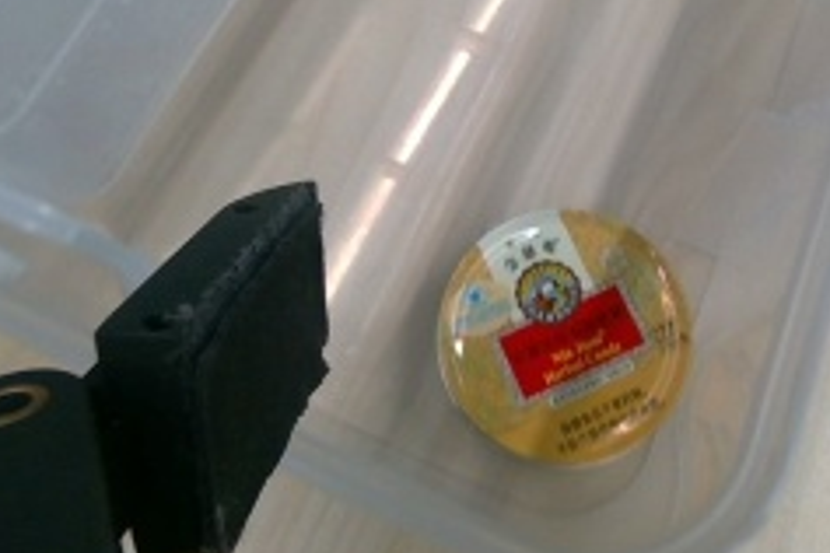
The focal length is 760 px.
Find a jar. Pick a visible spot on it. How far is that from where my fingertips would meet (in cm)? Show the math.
Where the fingertips would meet: at (593, 232), depth: about 11.4 cm
Jar: at (565, 337), depth: about 20.7 cm
Forward = object depth - fingertip depth = 20.7 - 11.4 = 9.3 cm
Right of the fingertips: about 0.0 cm
Down from the fingertips: about 3.5 cm
Total distance = sqrt(forward^2 + right^2 + down^2) = sqrt(9.3^2 + 0.0^2 + 3.5^2) = 9.9 cm
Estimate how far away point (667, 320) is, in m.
0.209
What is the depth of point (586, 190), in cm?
25.2
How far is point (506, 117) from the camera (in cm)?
26.1
